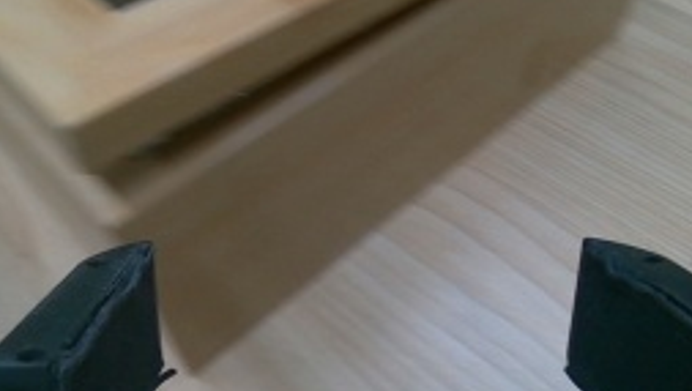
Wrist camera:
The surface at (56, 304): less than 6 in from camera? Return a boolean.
true
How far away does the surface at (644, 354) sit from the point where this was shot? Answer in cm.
~8.0 cm
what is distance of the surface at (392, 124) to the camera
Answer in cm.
~17.1 cm
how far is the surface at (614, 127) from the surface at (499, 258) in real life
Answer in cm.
~7.9 cm
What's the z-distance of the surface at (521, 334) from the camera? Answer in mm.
~178 mm
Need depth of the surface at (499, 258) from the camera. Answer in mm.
~196 mm
